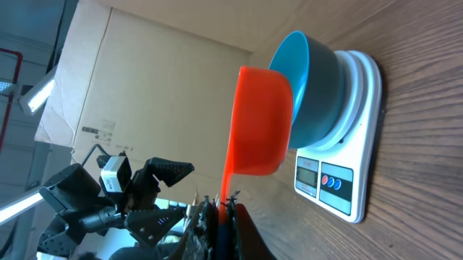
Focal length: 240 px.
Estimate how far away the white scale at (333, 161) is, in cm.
31.4
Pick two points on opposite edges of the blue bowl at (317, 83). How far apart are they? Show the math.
Actual span ≈ 14.4 cm
Edges: (295, 31), (323, 136)
Apparent span = √((323 - 295)² + (136 - 31)²) = 109 px
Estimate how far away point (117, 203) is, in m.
0.367
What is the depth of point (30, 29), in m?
2.834
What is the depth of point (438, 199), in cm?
19.8
